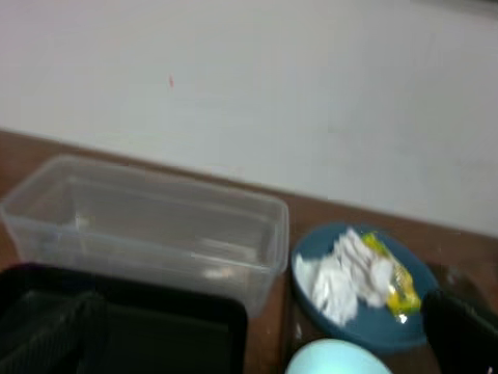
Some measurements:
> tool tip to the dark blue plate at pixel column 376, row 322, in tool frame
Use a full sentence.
To land the fingertips on the dark blue plate, translate the gripper 147 millimeters right, 278 millimeters down and 245 millimeters forward.
